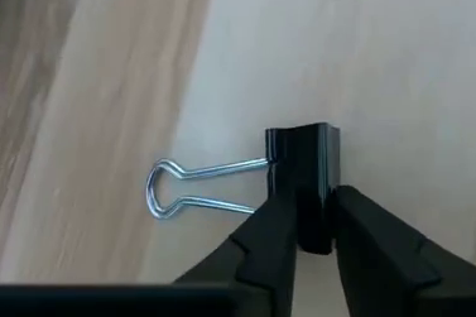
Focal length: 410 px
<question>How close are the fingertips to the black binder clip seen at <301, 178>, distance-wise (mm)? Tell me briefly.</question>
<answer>The black binder clip seen at <301, 178> lies roughly 12 mm from the fingertips.</answer>
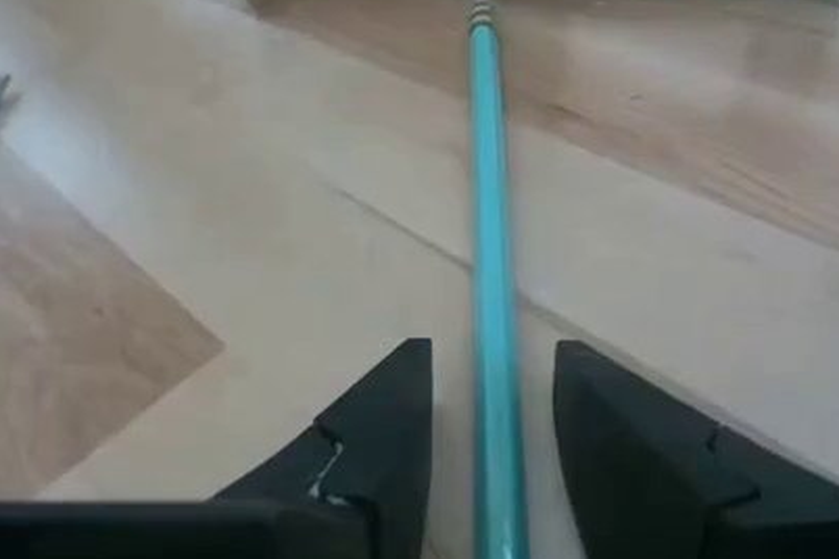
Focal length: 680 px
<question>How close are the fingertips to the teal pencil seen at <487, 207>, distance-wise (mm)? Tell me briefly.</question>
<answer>The teal pencil seen at <487, 207> lies roughly 28 mm from the fingertips.</answer>
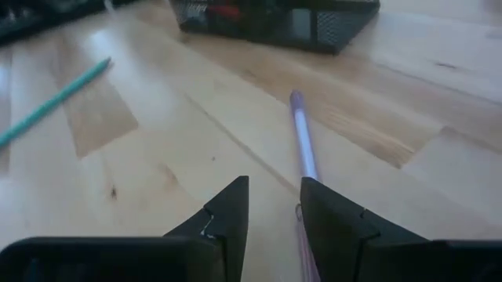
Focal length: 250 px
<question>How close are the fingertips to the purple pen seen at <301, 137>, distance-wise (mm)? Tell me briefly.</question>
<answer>The purple pen seen at <301, 137> lies roughly 47 mm from the fingertips.</answer>
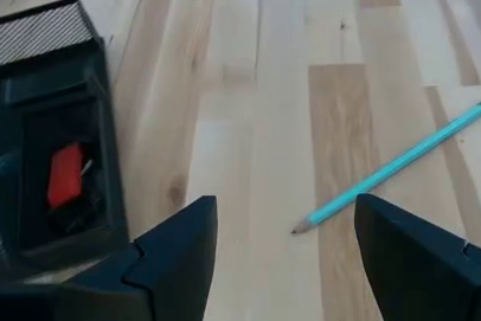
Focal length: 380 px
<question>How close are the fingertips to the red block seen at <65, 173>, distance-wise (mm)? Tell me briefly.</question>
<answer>The red block seen at <65, 173> lies roughly 201 mm from the fingertips.</answer>
